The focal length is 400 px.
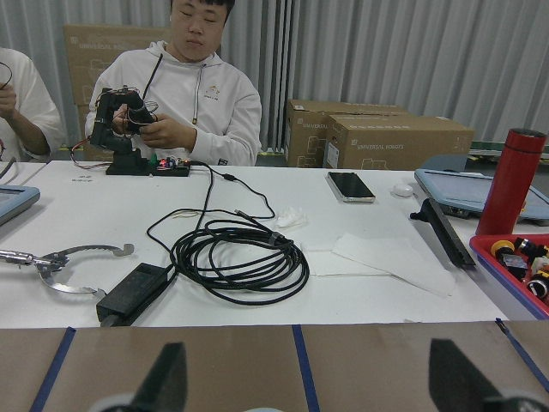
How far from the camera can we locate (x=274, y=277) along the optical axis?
25.28 inches

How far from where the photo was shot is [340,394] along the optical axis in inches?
14.47

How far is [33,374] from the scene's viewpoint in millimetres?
363

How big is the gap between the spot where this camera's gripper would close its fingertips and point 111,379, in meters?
0.281

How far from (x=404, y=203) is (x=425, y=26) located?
2.679 m

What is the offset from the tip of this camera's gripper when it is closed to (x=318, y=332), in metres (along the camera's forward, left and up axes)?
(0.276, -0.034, -0.081)

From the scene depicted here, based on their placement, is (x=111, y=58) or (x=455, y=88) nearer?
(x=111, y=58)

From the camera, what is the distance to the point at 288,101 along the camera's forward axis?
10.361 feet

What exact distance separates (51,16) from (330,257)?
9.788 ft

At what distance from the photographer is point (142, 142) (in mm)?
1141

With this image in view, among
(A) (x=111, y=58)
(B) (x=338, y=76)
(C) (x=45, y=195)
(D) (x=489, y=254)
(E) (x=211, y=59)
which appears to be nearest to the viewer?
(D) (x=489, y=254)

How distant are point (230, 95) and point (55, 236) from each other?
795mm

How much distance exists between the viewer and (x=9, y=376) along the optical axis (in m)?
0.360

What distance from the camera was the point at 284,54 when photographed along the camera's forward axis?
3036 mm

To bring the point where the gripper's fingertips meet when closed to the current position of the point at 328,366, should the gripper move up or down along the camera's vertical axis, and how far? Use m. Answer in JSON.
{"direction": "down", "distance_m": 0.102}

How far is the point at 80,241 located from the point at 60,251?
0.065 m

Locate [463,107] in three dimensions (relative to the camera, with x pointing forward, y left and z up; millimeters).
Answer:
(3377, -1587, 833)

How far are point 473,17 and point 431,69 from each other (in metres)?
0.462

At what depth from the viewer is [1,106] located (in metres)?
1.086

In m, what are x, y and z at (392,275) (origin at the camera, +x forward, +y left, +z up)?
(0.672, -0.195, -0.116)

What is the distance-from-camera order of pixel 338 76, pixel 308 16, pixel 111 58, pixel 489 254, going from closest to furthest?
pixel 489 254 < pixel 111 58 < pixel 308 16 < pixel 338 76

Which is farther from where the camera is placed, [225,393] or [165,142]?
[165,142]

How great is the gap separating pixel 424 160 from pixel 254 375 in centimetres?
253.7

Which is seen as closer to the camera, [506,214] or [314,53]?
[506,214]

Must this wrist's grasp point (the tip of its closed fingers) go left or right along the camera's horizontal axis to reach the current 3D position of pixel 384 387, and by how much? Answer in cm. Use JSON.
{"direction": "right", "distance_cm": 9.1}

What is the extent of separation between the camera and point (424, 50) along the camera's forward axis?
3.148m

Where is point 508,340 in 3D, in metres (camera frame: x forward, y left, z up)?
(0.443, -0.259, -0.150)
